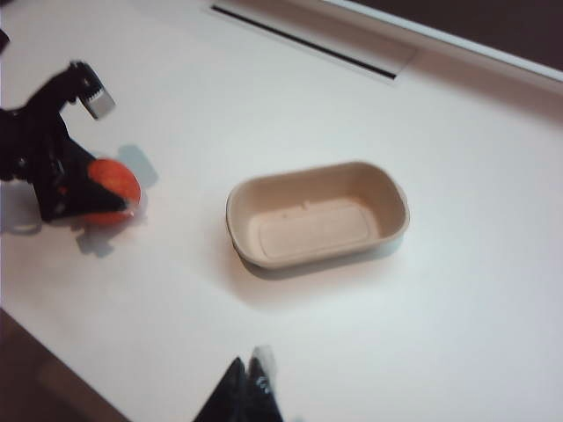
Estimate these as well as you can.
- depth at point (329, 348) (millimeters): 385
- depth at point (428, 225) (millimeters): 469
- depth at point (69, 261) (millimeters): 436
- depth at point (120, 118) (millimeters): 569
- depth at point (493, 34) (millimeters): 634
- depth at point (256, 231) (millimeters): 458
